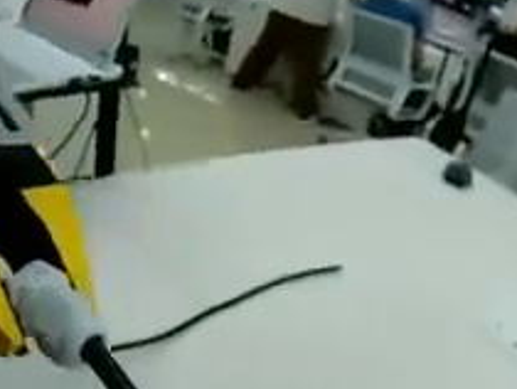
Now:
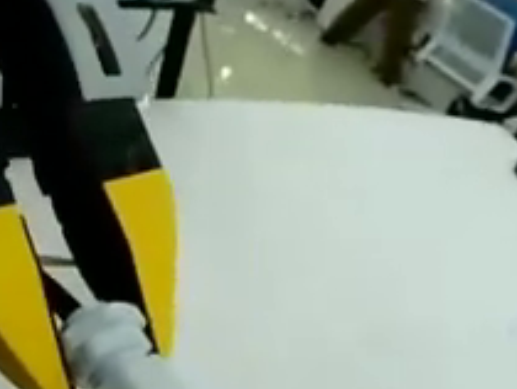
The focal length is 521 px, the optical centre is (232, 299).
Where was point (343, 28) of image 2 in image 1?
[252, 70]
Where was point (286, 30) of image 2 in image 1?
[198, 82]
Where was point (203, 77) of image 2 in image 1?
[136, 149]
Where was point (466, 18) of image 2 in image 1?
[368, 35]
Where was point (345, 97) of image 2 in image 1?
[271, 140]
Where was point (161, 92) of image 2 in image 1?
[100, 170]
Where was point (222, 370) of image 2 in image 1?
out of view
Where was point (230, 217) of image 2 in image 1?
[191, 279]
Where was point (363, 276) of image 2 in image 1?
[324, 308]
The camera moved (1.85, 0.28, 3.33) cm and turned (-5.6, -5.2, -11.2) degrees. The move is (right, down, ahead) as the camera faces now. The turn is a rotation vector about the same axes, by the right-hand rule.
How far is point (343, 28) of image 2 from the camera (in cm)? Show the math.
Same point in image 1: (252, 70)
Lens distortion: too large to triangulate
Depth by eye ~ 330.9 cm
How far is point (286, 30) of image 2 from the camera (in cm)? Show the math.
Same point in image 1: (198, 82)
Lens distortion: too large to triangulate
Depth by eye ~ 351.8 cm
